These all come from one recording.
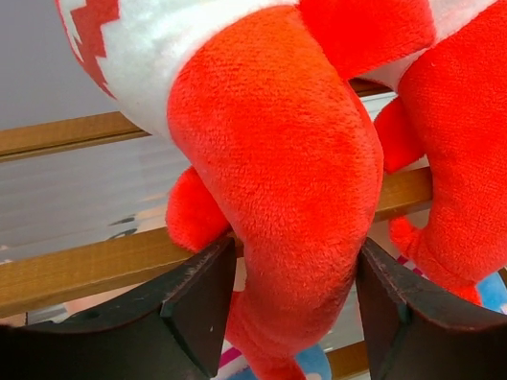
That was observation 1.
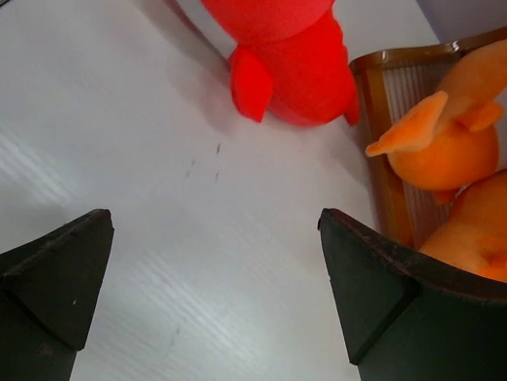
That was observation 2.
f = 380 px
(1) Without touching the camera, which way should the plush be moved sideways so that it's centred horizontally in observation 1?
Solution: Left.
